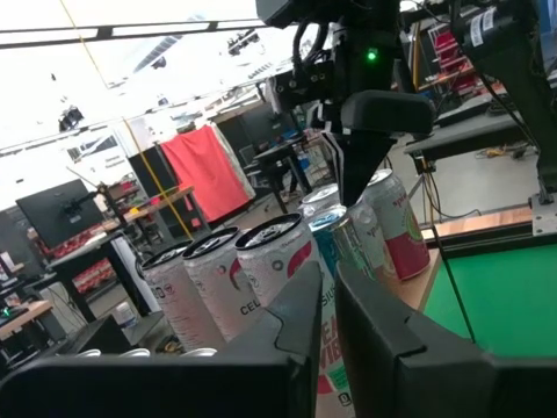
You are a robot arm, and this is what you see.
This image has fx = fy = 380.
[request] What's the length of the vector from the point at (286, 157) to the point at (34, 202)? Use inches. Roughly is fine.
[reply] 104
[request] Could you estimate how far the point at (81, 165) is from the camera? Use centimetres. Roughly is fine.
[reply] 485
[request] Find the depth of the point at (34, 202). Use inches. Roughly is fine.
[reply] 110
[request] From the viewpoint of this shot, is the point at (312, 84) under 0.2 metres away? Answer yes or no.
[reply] no
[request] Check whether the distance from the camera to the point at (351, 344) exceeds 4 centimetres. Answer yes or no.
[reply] yes
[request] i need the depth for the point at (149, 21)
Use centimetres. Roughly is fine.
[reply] 339
